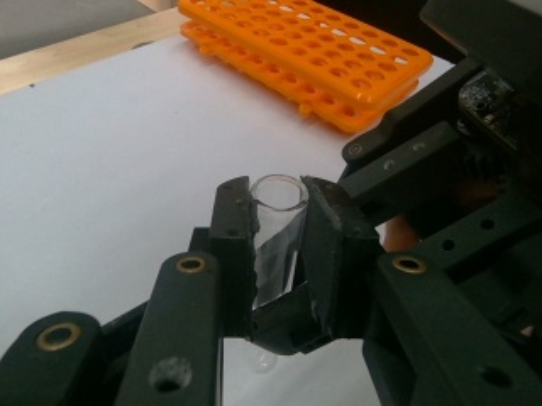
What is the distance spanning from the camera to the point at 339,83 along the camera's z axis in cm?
30.7

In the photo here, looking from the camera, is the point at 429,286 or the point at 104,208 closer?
the point at 429,286

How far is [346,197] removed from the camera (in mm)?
99

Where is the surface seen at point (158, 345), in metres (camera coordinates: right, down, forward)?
(-0.017, 0.021, 0.053)

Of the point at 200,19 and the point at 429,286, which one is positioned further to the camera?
the point at 200,19

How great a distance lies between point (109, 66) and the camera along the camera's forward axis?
364mm

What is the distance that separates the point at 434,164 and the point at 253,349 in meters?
0.139

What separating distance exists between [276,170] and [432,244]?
0.212 m

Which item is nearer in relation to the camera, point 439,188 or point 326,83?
point 439,188

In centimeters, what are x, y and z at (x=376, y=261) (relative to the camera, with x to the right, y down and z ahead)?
(2.1, 1.2, 7.7)

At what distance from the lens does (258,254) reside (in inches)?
4.06

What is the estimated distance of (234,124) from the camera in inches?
13.00

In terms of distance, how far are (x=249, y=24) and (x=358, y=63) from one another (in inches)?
4.46

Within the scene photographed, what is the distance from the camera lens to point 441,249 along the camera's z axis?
91mm

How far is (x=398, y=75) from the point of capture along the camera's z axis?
327 mm

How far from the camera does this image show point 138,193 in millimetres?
263

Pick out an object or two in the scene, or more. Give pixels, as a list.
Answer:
- clear glass test tube [275,229]

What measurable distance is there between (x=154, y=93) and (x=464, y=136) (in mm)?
295
